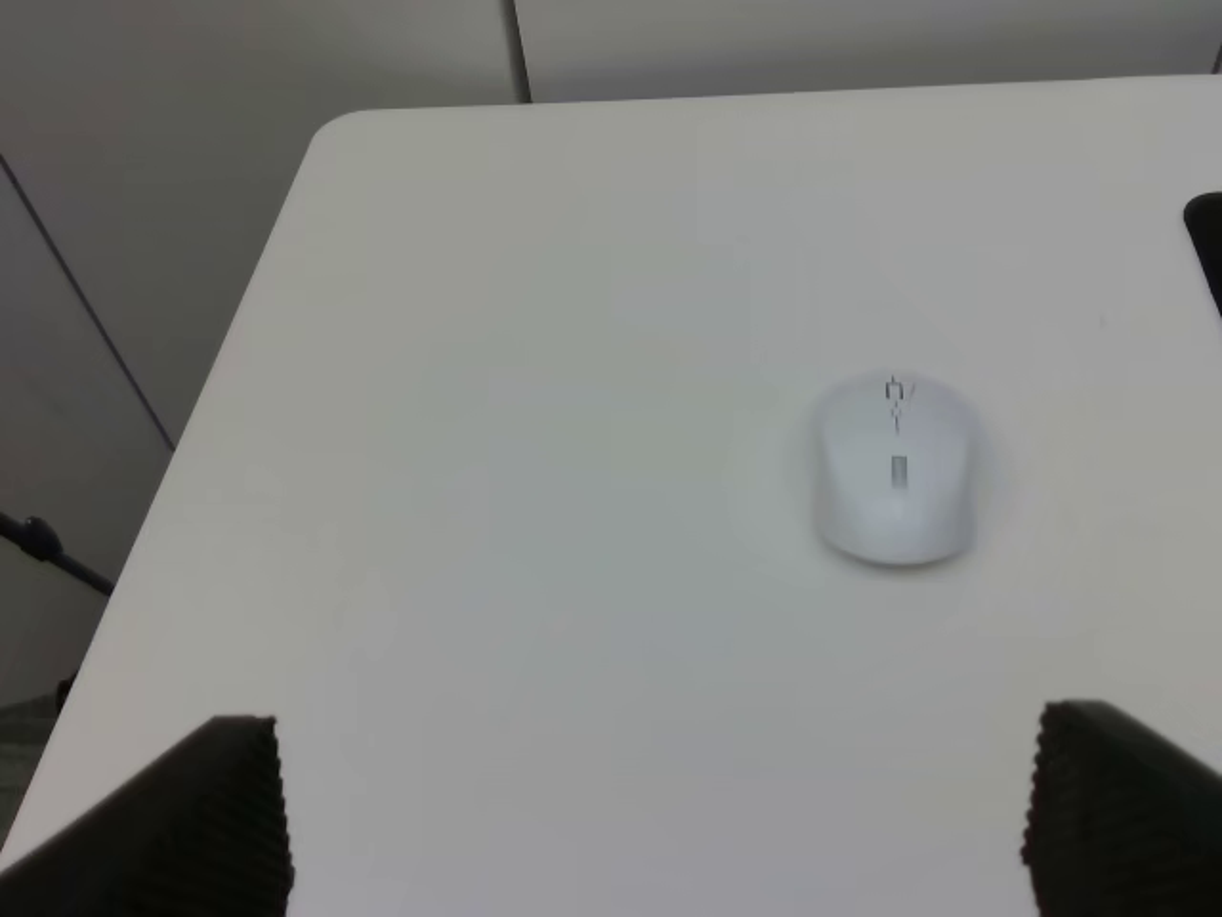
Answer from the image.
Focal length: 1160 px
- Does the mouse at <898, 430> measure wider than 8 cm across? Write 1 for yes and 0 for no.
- 0
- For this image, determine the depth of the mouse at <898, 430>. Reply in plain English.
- From where the picture was taken, the mouse at <898, 430> is about 45.5 cm away.
